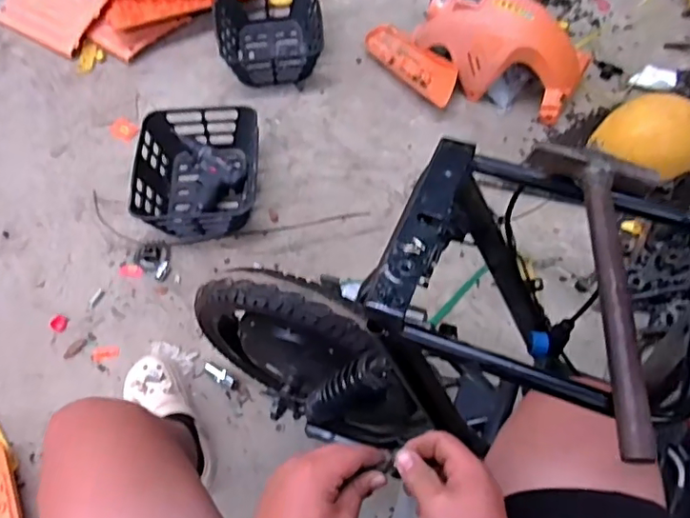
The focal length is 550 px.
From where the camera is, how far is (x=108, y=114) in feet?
5.157

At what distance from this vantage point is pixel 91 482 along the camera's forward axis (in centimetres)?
46.6

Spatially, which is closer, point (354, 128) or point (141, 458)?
point (141, 458)

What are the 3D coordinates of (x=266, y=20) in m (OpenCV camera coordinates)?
(-0.247, -0.731, 1.776)

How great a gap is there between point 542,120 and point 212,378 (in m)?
1.059

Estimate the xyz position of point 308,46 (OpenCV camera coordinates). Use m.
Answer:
(-0.113, -0.627, 1.709)

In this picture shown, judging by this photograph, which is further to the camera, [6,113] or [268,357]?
[6,113]

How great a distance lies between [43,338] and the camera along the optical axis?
1172 mm

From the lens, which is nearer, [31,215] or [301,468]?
[301,468]

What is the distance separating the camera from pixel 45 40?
1733mm

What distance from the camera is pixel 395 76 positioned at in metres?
1.630

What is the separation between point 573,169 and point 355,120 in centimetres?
107.5

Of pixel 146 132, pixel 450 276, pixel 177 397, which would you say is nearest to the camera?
pixel 177 397

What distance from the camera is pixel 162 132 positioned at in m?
1.399

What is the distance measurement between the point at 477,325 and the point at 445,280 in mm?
126

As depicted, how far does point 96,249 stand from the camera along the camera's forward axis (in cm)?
132.1

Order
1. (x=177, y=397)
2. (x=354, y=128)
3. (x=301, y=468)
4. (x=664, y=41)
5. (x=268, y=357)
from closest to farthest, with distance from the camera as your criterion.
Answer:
(x=301, y=468) → (x=268, y=357) → (x=177, y=397) → (x=354, y=128) → (x=664, y=41)

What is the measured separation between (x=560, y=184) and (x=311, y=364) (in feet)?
1.479

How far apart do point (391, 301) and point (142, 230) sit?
1.012 meters

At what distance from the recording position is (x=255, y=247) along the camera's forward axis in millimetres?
1309

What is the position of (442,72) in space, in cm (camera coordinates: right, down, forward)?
(26.4, -50.2, 157.7)

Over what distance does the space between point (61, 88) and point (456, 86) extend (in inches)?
45.36

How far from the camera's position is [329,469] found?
0.424 m
